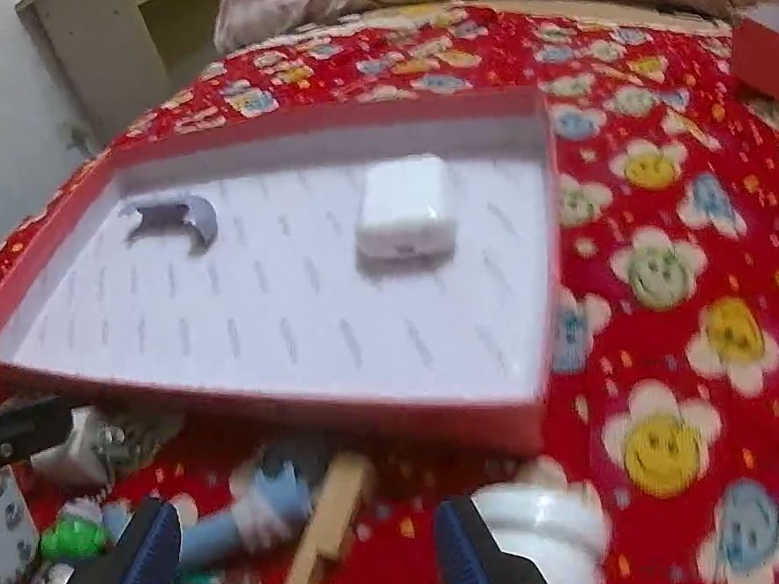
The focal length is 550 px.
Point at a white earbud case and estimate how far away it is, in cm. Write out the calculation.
Position in the image: (407, 208)
Opposite edges: (357, 218), (451, 208)
Size in pixels = √((451 - 357)² + (218 - 208)²) = 95 px
Real size ≈ 3.9 cm
Distance = focal length × real size / size in pixels = 550 × 3.9 / 95 = 22.6 cm
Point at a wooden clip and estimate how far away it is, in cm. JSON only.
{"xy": [318, 561], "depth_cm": 15.6}
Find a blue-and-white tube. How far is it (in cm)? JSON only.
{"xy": [252, 517], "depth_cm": 15.9}
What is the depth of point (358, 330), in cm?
20.8
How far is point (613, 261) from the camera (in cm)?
18.6
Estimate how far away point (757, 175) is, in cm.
18.7
